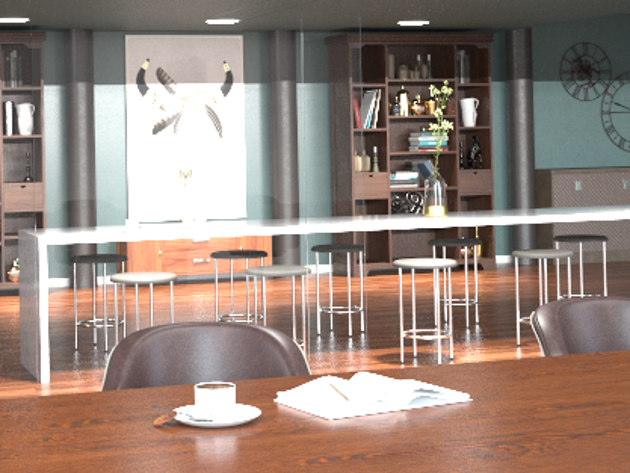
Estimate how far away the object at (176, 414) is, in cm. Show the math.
Edges: (153, 420), (213, 419)
Actual size ≈ 9.6 cm
Apparent size = √((213 − 153)² + (420 − 419)²) = 60 px
Focal length ≈ 1340 px
Depth = focal length × actual size ÷ apparent size = 1340 × 9.6 ÷ 60 = 214.4 cm
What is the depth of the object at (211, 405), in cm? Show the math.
Edges: (173, 412), (260, 412)
Actual size ≈ 14.0 cm
Apparent size = 260 − 173 = 87 px
Depth = focal length × actual size ÷ apparent size = 1340 × 14.0 ÷ 87 = 215.6 cm
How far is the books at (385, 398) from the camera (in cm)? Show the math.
Edges: (277, 403), (470, 398)
Actual size ≈ 32.8 cm
Apparent size = √((470 − 277)² + (403 − 398)²) = 193 px
Depth = focal length × actual size ÷ apparent size = 1340 × 32.8 ÷ 193 = 227.7 cm
